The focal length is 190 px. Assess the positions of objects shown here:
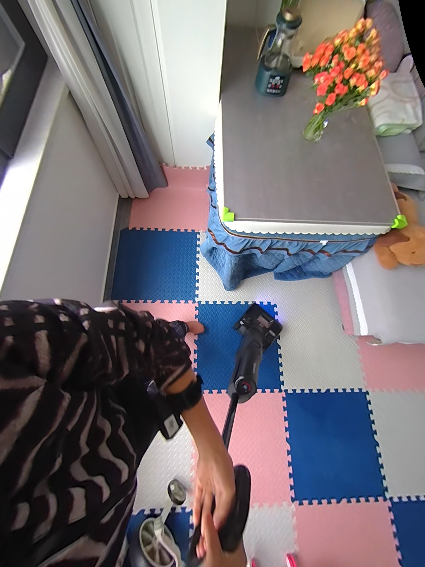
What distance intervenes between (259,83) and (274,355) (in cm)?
156.8

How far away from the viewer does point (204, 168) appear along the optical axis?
1.404 metres

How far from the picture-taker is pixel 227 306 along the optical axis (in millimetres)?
1338

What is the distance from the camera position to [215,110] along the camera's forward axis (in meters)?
1.091

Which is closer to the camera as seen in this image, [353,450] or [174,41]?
[174,41]

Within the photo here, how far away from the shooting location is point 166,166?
1392 millimetres

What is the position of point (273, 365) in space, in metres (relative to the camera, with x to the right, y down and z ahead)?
(0.404, 0.547, 1.248)

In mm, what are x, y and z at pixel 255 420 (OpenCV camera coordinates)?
(265, 851, 1163)

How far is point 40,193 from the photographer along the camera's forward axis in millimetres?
789

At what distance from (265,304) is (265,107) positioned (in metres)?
1.156

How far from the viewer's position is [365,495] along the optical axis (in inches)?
42.34

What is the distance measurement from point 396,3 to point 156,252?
6.060 ft

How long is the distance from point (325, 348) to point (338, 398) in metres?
0.302

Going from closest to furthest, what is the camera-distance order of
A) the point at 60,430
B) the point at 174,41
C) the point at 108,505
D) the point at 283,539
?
the point at 60,430
the point at 108,505
the point at 174,41
the point at 283,539

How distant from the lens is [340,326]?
1320mm

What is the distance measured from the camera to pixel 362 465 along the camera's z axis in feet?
3.667

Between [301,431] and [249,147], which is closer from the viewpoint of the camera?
[249,147]

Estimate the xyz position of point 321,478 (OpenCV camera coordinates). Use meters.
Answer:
(0.631, 1.133, 1.088)

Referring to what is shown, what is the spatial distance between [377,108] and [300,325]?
1311 millimetres

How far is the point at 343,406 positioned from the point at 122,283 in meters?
1.645

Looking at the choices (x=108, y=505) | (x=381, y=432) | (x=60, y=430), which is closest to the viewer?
(x=60, y=430)

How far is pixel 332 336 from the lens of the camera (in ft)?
4.281

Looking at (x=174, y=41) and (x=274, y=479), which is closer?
(x=174, y=41)
